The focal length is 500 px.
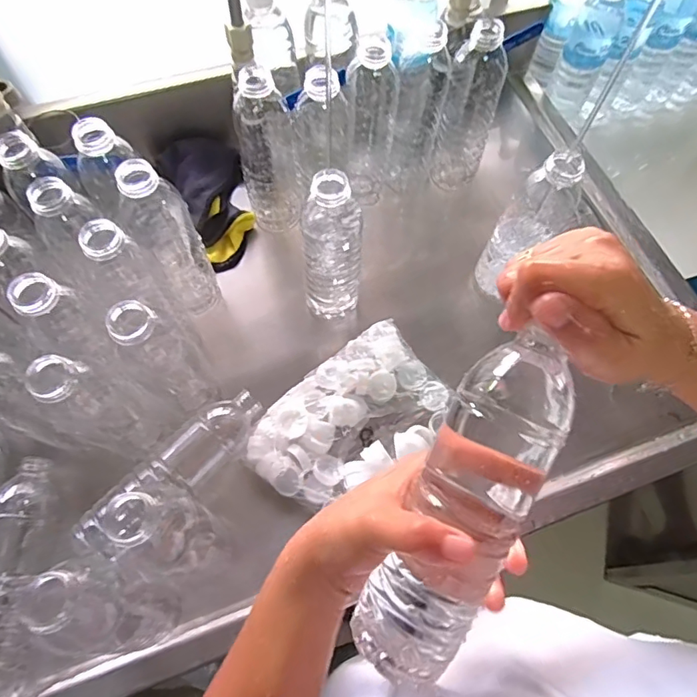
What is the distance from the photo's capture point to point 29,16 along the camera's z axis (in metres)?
0.618

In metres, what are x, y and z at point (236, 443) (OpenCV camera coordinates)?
(-0.116, 0.098, 0.521)

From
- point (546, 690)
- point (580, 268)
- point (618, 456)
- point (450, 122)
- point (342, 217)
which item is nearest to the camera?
point (580, 268)

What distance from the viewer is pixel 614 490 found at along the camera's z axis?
516 millimetres

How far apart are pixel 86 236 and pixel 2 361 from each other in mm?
115

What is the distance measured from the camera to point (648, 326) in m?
0.242

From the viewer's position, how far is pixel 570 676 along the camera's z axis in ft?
0.908

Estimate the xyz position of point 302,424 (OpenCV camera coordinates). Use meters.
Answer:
(-0.047, 0.078, 0.515)

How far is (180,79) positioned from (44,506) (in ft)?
1.655

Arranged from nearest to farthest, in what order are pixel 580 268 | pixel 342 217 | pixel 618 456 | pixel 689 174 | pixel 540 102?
pixel 580 268 < pixel 342 217 < pixel 618 456 < pixel 540 102 < pixel 689 174

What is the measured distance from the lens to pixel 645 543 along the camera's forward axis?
4.387 ft

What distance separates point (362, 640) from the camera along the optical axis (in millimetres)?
277

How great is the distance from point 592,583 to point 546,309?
1.374 m

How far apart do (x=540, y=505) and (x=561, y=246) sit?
0.339 m

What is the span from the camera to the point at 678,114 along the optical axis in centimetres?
86.4

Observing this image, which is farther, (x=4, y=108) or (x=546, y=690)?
(x=4, y=108)

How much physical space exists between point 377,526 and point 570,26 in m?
0.757

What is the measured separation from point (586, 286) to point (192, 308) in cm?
45.8

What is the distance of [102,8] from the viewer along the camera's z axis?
655 millimetres

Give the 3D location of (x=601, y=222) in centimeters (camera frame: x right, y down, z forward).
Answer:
(33.8, -16.9, 67.5)

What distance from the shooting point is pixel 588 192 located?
0.688 m

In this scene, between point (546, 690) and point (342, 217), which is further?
point (342, 217)

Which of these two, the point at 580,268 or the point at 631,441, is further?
the point at 631,441
